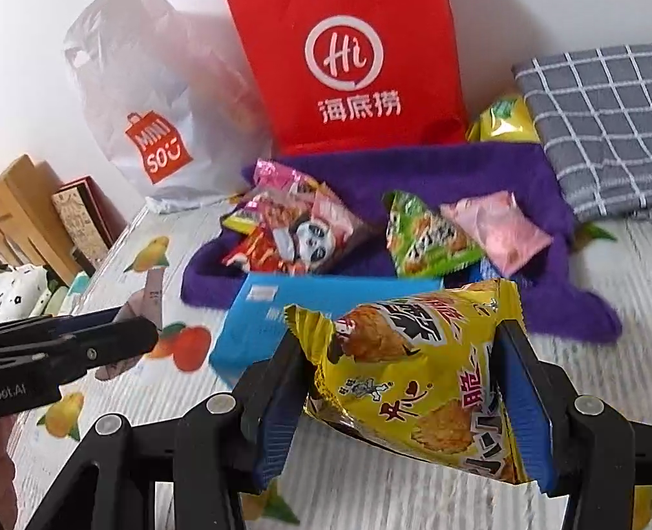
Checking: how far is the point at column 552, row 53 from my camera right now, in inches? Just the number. 15.4
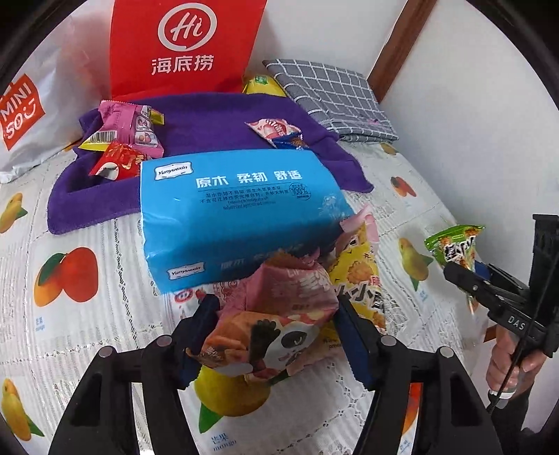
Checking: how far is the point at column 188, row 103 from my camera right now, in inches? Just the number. 10.3
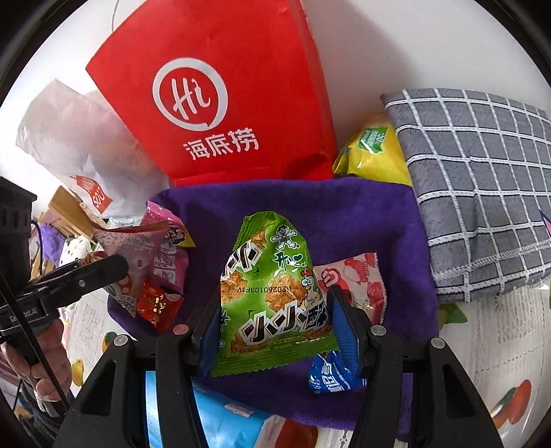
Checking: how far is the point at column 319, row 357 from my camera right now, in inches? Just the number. 5.3
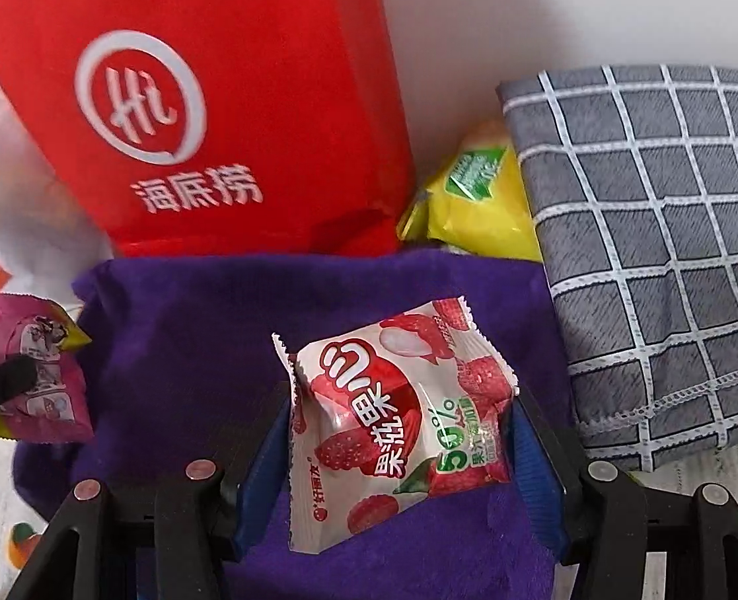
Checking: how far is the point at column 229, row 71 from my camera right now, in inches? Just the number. 5.9
